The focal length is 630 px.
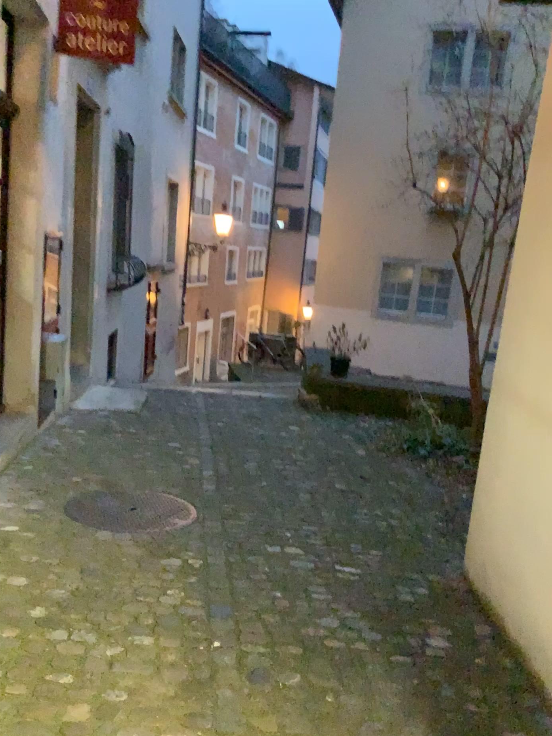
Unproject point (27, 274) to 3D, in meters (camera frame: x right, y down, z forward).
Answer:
(-1.76, -0.66, 4.45)

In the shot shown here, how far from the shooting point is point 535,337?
2.36m

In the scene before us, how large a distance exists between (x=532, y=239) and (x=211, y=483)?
2646 mm

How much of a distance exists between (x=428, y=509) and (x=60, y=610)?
8.20 feet

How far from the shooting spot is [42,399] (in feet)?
15.8

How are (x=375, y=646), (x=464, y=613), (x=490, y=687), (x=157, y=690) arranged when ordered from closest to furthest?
1. (x=157, y=690)
2. (x=490, y=687)
3. (x=375, y=646)
4. (x=464, y=613)

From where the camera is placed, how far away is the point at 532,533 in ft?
7.63

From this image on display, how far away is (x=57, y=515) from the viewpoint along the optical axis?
3.24 m

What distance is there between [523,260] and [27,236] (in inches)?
131

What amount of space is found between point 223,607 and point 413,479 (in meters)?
2.66

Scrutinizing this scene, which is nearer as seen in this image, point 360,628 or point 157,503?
point 360,628

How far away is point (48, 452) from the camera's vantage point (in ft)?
13.8

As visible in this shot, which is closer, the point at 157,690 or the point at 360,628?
the point at 157,690

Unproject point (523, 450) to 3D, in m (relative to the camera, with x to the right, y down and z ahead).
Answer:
(0.97, 0.32, 2.46)

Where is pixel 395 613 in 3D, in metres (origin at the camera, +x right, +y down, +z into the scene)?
(0.51, 1.05, 2.69)

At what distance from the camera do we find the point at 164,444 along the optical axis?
4.72 meters

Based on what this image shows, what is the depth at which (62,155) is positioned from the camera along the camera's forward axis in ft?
15.8

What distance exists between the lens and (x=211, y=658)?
219 cm

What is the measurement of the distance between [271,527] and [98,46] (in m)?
2.99

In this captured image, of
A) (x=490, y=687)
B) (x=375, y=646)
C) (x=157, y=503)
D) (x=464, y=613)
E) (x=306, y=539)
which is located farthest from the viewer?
(x=157, y=503)

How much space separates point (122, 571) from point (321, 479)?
2096 millimetres

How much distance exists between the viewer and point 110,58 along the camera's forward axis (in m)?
3.78
